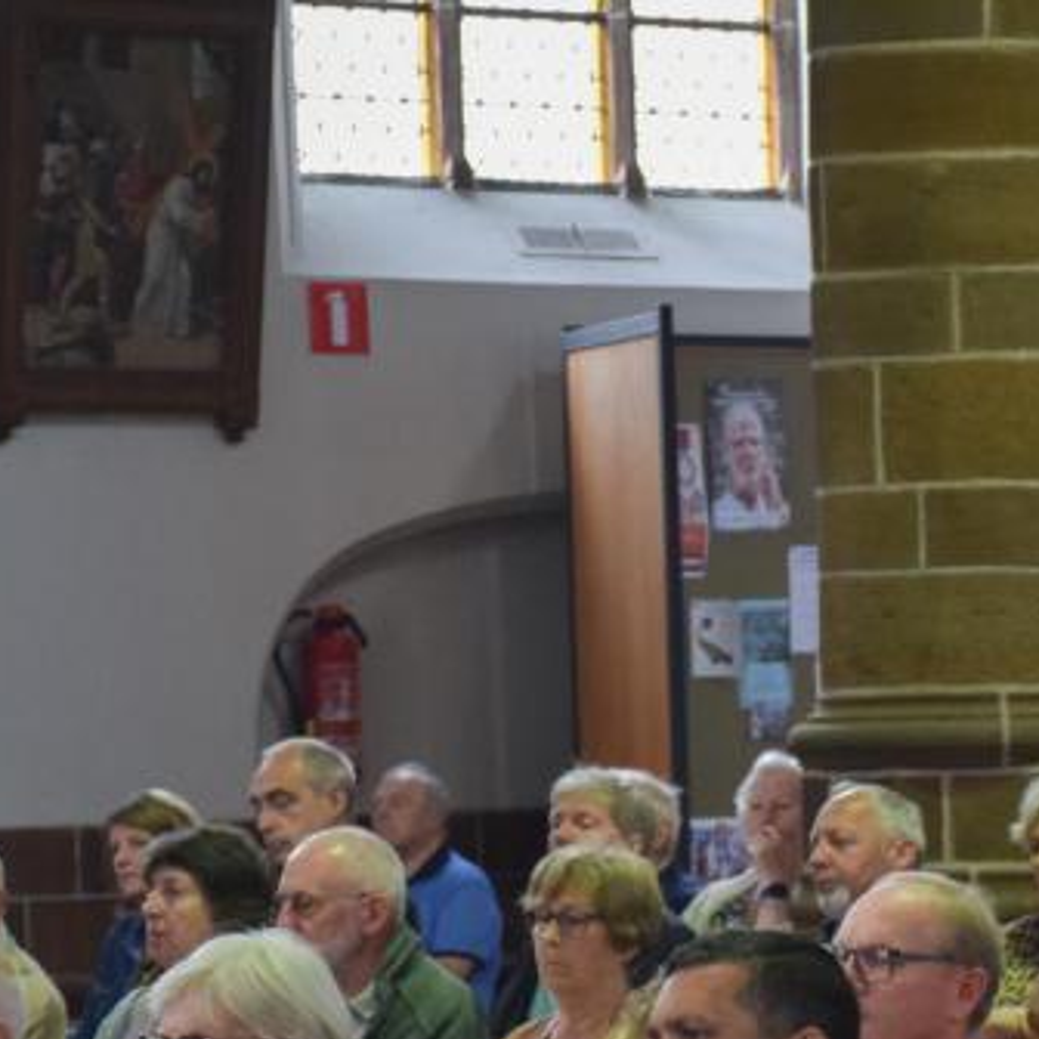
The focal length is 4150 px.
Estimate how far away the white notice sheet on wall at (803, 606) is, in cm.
1420.3
